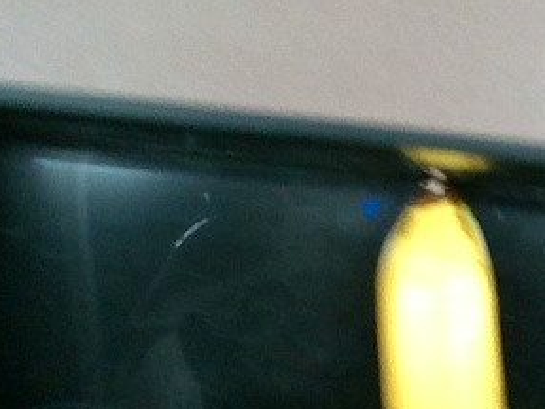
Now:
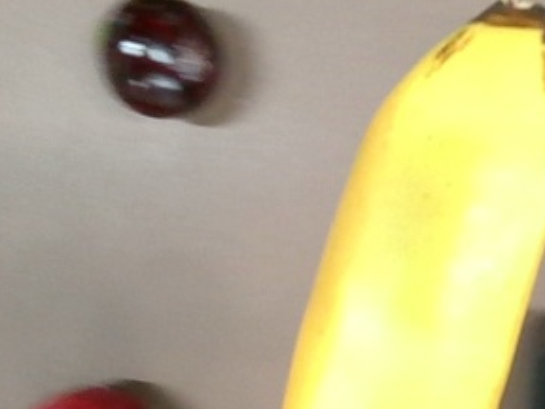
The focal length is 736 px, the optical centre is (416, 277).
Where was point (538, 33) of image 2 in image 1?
moved
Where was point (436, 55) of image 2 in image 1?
moved
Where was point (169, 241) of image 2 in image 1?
out of view
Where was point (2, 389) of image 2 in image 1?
out of view
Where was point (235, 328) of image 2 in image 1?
out of view
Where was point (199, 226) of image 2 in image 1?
out of view
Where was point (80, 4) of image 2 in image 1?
out of view
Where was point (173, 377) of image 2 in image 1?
out of view
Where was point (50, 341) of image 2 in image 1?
out of view
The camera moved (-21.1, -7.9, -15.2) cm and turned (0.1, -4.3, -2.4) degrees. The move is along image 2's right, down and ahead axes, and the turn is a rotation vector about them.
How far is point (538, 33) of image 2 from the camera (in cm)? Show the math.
In image 1: it moved, so can't triangulate
Depth by eye ~ 11.5 cm
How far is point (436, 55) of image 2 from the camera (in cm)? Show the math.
In image 1: it moved, so can't triangulate
Depth by eye ~ 11.9 cm
